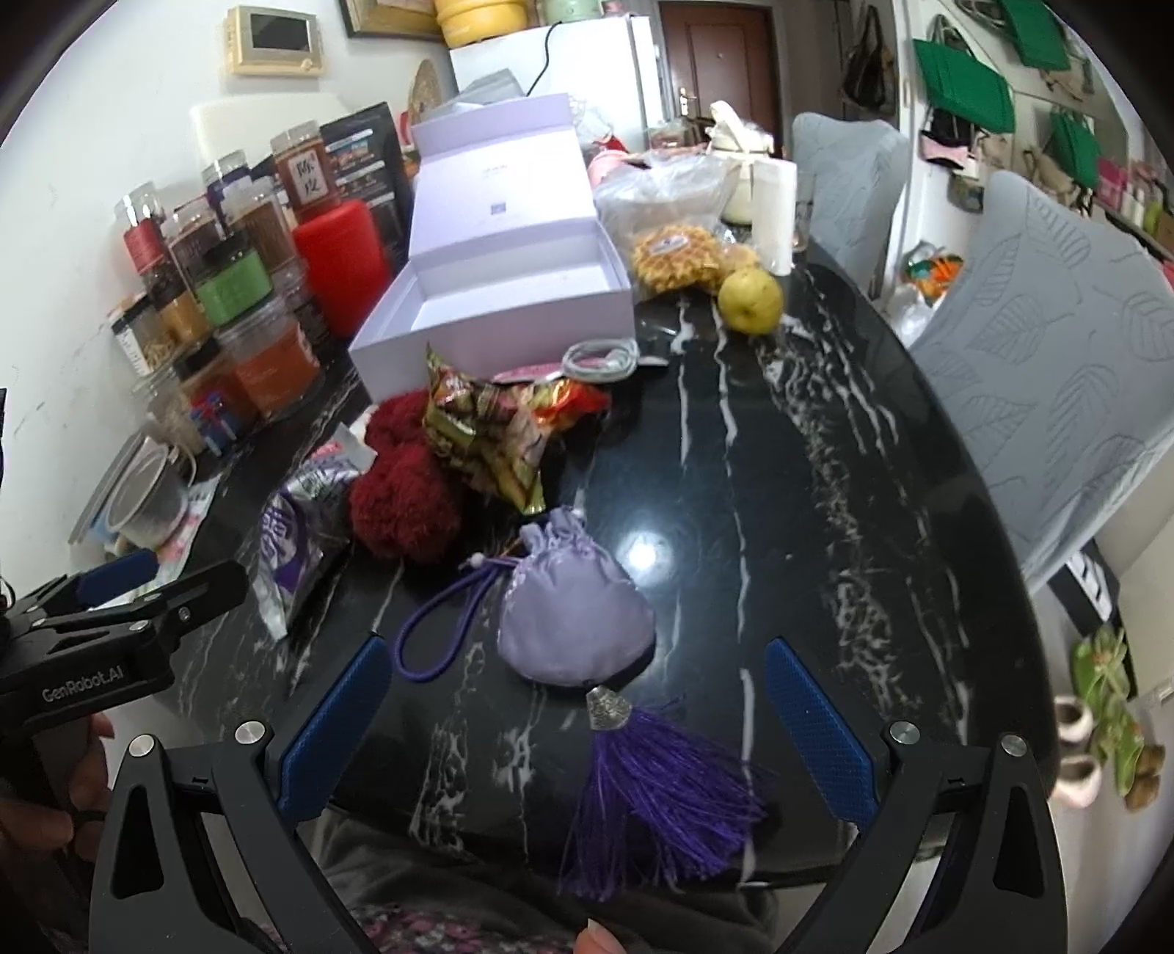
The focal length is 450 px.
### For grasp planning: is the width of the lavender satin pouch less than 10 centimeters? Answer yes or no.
Yes

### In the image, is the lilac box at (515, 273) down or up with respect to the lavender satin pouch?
Up

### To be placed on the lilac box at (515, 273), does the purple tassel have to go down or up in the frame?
Up

